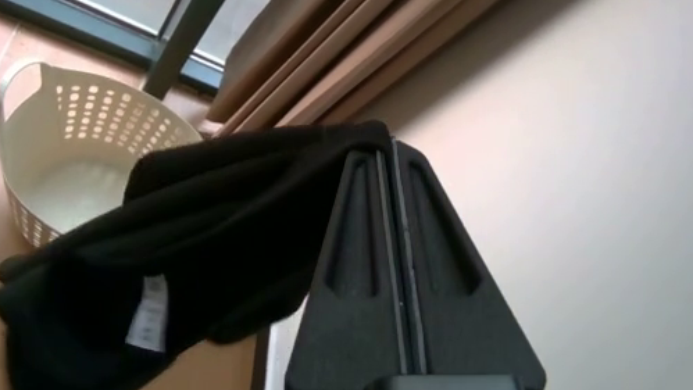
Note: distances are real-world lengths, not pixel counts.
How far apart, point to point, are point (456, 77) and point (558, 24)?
23.1 cm.
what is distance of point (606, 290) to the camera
61.7 cm.
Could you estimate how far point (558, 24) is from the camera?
77.8 cm.
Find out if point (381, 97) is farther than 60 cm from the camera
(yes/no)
Yes.
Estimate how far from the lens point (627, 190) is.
62.0 cm.
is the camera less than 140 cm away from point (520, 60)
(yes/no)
Yes.
